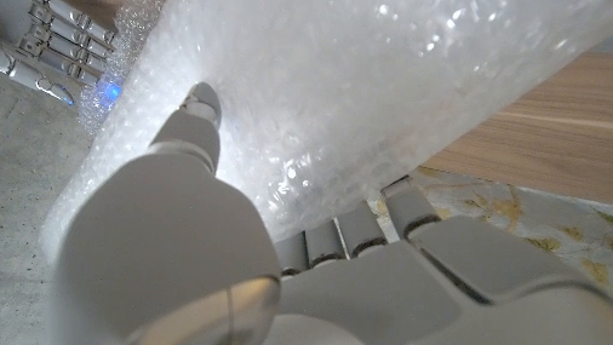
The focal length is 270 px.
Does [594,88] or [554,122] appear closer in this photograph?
[594,88]

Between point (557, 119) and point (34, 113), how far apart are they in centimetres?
100.0

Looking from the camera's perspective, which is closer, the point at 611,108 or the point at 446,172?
the point at 611,108

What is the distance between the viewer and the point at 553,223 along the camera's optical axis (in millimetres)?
400

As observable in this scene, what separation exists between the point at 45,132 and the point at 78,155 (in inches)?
3.31

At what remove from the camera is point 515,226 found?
395mm

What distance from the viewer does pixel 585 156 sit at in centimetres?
35.4

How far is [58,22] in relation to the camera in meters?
0.337

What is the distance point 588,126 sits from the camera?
0.316m

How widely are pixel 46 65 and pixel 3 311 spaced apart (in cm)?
72.2

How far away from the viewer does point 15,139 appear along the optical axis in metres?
0.619

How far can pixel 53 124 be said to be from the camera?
0.671 metres

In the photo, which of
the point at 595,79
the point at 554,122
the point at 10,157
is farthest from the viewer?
the point at 10,157

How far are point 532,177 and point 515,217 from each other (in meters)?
0.062

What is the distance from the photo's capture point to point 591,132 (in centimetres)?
32.1

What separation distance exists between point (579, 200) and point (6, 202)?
1.165 m

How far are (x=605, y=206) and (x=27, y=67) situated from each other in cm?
78.3

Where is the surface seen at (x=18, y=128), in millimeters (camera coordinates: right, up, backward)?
(-692, 95, -621)

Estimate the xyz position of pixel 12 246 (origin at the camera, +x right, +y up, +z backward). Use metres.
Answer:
(-0.755, -0.174, -0.641)

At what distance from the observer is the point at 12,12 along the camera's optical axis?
1.002ft

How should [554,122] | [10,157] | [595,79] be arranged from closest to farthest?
1. [595,79]
2. [554,122]
3. [10,157]

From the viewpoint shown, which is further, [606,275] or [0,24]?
[606,275]

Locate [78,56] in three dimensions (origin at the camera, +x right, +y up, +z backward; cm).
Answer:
(-30.5, 14.2, -35.6)
